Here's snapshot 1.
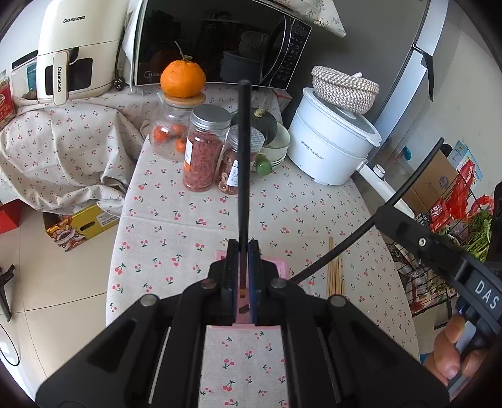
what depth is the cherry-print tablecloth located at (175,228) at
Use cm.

Roughly 28.4 centimetres.

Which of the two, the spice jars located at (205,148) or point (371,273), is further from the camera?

Point (371,273).

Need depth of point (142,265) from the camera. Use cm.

Roughly 23.1 centimetres.

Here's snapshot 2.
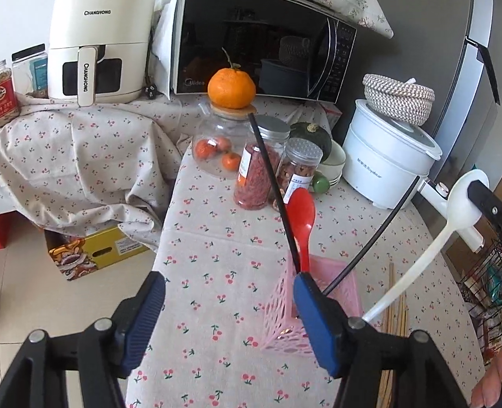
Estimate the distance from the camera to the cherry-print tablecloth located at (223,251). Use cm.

Roughly 32.6 centimetres.

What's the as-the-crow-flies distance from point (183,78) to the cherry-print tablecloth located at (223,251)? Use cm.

Roughly 33.0 centimetres.

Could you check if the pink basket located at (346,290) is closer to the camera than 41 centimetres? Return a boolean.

True

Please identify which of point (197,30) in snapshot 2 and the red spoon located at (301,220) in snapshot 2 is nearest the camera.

The red spoon located at (301,220) in snapshot 2.

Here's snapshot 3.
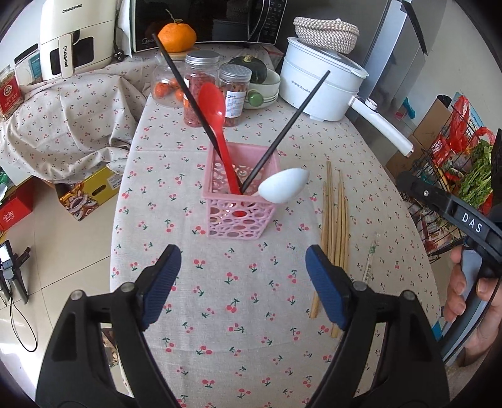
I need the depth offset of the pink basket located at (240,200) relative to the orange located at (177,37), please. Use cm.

Roughly -9.3 centimetres.

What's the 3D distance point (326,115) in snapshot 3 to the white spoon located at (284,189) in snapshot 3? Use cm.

Roughly 40.9 centimetres.

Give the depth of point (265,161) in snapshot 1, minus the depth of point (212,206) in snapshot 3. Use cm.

16.0 centimetres.

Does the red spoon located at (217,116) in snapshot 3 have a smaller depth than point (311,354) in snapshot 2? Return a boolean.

True

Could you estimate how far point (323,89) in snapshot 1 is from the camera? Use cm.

Roughly 36.4 centimetres.

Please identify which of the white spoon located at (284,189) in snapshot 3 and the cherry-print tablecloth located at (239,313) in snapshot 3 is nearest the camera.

The white spoon.

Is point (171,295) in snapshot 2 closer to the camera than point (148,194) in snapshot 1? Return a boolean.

True

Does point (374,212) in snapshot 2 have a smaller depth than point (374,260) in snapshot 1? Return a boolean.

False

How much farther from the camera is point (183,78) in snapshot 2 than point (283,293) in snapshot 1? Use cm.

33.7 centimetres.

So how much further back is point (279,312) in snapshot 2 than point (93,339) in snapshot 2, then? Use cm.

Roughly 14.8 centimetres.

